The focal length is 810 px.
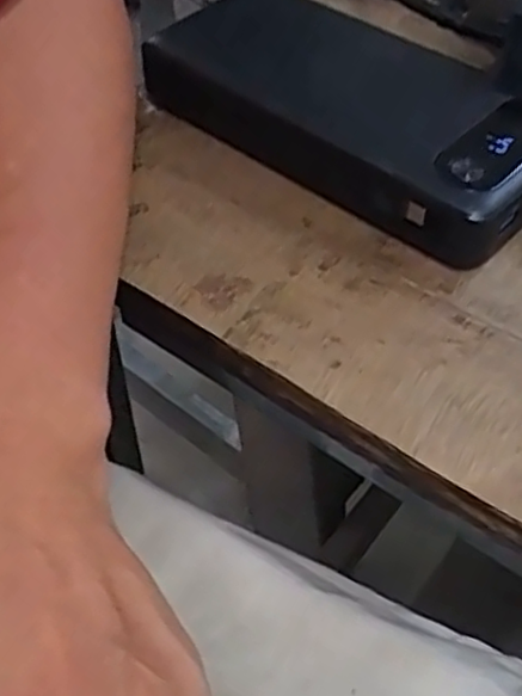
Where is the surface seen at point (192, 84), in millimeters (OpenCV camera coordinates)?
(-25, -98, 296)

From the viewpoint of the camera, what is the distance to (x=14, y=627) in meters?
0.15

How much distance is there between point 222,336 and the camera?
24.1 cm

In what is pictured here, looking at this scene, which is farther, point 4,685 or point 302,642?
point 302,642

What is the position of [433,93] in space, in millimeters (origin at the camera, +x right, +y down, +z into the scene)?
(59, -87, 274)

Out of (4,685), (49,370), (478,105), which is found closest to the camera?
(4,685)

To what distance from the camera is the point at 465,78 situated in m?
0.28

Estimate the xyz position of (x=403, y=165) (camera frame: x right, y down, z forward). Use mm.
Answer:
(45, -58, 256)

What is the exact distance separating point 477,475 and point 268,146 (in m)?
0.14

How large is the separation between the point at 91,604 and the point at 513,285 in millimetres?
157

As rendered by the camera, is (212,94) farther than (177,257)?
Yes

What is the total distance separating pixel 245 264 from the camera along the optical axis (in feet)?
0.85

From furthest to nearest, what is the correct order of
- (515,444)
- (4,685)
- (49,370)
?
1. (515,444)
2. (49,370)
3. (4,685)

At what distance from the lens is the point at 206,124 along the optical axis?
0.30 meters

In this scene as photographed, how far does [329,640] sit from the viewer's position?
0.22 meters

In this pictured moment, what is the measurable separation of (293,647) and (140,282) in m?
0.12

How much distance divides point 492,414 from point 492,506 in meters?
0.03

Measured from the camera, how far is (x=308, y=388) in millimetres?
228

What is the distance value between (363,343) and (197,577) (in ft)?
0.27

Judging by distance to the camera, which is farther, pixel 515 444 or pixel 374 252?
pixel 374 252

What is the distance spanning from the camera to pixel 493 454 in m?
0.21

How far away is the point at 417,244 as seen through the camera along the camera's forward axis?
0.26m

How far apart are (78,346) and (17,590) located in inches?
2.71
